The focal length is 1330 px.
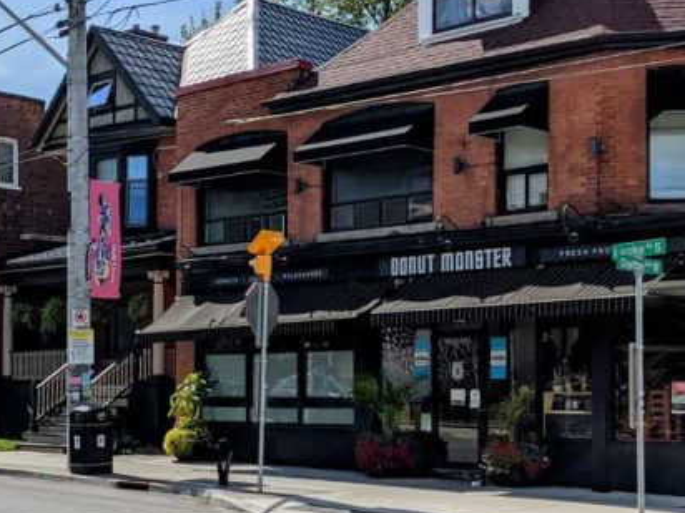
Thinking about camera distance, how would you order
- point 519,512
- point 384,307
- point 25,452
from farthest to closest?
point 25,452 > point 384,307 > point 519,512

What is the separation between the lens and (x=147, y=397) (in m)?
27.3

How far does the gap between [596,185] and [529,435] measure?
3.96m

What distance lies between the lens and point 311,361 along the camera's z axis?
23969mm

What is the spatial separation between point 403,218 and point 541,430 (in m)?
4.35

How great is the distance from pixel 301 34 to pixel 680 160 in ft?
42.0

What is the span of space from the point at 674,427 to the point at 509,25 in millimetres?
6884

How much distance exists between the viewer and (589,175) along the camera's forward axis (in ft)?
65.6

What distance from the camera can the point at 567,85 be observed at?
2035 cm

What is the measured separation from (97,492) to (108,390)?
8.29 metres

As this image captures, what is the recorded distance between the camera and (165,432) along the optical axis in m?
27.0

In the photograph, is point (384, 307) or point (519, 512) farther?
point (384, 307)

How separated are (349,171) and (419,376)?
12.6 feet

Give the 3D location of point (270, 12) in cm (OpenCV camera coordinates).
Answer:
(-163, -549, 2993)

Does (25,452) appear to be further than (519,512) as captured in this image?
Yes

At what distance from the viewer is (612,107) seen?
65.1ft

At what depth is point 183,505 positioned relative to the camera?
1852cm

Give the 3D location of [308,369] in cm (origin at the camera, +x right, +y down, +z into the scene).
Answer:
(-62, 202, 2398)

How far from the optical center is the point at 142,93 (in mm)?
30481

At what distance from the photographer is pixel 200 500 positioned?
1935 cm

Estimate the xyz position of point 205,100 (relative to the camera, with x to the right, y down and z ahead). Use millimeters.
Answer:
(-2706, -3089, 26206)

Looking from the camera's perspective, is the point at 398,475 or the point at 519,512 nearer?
the point at 519,512

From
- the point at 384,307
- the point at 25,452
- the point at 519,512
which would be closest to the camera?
the point at 519,512
